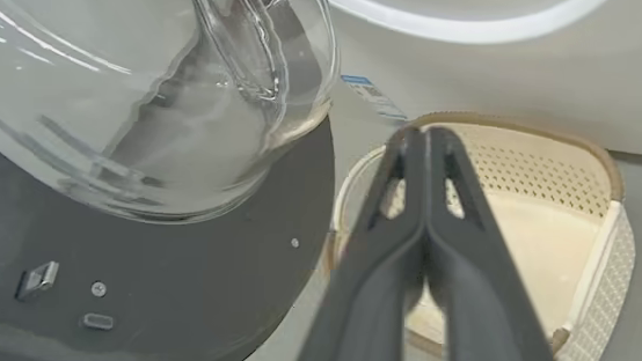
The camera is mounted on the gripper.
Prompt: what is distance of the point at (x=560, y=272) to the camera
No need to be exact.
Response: About 57 centimeters

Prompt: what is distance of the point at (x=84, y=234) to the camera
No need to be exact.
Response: About 29 centimeters

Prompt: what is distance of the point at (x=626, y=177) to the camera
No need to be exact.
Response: About 60 centimeters

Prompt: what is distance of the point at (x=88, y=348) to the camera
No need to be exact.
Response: About 28 centimeters

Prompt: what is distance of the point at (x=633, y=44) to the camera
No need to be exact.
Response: About 42 centimeters

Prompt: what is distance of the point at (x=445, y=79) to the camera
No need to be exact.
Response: About 61 centimeters

